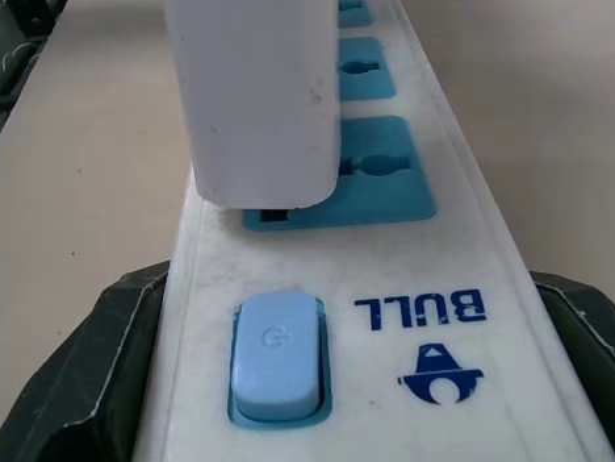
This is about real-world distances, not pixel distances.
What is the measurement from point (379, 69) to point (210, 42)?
6.7cm

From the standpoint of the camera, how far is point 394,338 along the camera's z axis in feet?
0.224

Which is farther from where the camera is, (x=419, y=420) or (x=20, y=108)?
(x=20, y=108)

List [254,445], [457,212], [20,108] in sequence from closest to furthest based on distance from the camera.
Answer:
1. [254,445]
2. [457,212]
3. [20,108]

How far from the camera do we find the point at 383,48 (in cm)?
13.3

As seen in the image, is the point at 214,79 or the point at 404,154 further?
the point at 404,154

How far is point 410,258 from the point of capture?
76 mm

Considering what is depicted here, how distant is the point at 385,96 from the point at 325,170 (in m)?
0.042

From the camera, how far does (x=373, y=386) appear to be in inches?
2.54

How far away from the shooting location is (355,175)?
0.296 feet

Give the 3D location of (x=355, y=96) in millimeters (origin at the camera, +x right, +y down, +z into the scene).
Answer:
(10, -29, 113)

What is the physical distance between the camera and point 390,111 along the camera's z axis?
107mm

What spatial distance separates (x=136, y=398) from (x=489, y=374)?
0.144 ft

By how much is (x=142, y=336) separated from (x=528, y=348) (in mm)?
50

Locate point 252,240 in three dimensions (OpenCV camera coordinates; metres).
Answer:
(-0.008, 0.001, 0.080)

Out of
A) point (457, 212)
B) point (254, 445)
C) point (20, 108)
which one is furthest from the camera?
point (20, 108)

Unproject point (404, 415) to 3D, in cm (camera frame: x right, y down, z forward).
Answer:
(1.1, 2.2, 6.2)

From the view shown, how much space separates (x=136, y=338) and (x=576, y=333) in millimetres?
59

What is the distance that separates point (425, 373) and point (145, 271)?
46 millimetres

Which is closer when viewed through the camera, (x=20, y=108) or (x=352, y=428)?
(x=352, y=428)

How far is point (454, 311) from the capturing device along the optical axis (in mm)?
70

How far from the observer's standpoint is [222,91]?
7.0cm

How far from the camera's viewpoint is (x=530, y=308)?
0.229 ft
